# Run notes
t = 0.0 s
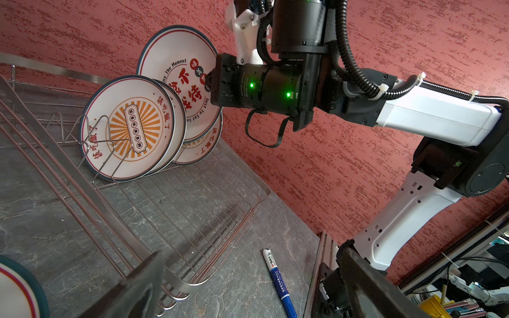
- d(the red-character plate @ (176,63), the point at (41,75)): 0.317 m
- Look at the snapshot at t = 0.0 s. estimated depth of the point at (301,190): 0.777 m
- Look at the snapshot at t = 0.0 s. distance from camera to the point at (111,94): 0.330 m
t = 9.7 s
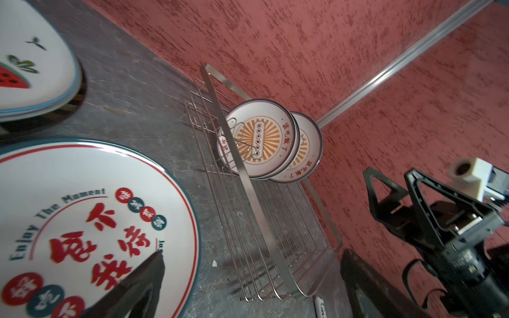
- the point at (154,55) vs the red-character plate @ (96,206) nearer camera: the red-character plate @ (96,206)
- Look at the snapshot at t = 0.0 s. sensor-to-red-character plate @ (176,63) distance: 0.412 m
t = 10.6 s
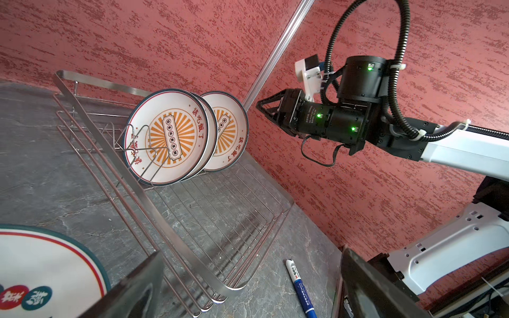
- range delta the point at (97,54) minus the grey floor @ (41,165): 0.164 m
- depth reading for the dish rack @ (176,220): 0.338 m
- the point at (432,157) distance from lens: 0.266 m
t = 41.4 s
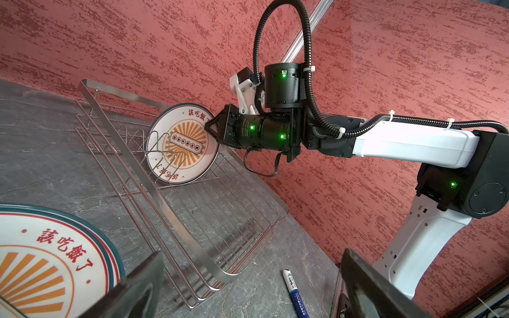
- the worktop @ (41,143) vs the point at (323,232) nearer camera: the worktop @ (41,143)
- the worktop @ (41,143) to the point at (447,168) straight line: 0.660 m
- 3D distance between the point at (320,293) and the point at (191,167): 0.450 m
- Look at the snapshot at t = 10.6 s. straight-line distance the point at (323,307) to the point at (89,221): 0.470 m
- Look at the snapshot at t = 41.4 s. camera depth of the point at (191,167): 0.389 m
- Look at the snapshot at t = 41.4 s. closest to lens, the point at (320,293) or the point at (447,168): the point at (447,168)
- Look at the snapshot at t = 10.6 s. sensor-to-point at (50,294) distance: 0.170 m
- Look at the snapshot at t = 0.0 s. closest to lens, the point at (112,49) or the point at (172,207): the point at (172,207)
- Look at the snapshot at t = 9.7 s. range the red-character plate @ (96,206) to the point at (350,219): 0.834 m
